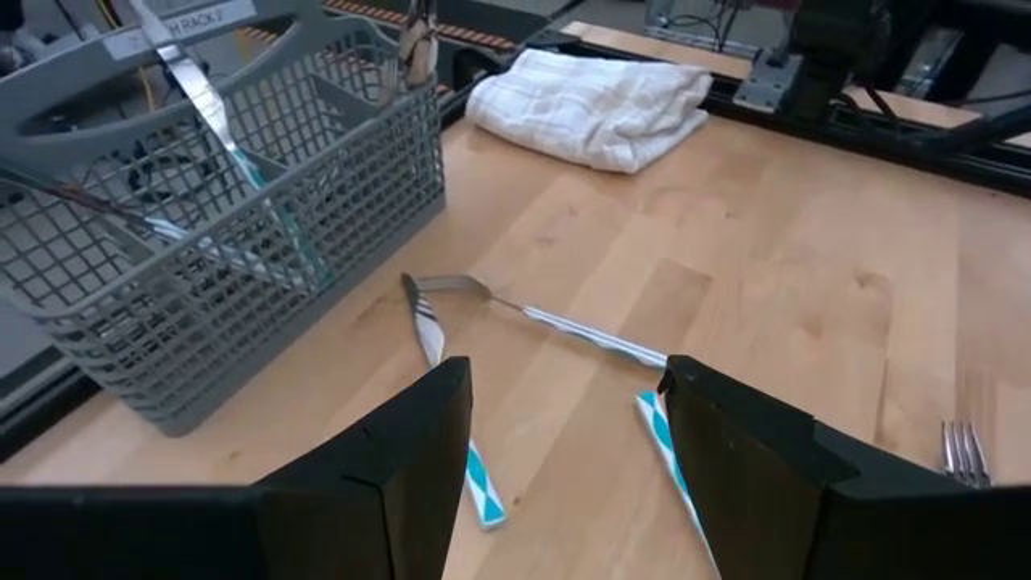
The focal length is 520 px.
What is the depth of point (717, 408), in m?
0.081
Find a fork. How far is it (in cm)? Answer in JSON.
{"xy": [960, 443], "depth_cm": 34.9}
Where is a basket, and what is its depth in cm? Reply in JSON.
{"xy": [166, 308], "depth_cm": 29.7}
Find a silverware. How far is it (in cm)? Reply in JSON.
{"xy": [459, 282], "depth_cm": 44.4}
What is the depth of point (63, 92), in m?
0.289
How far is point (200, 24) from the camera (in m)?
0.334
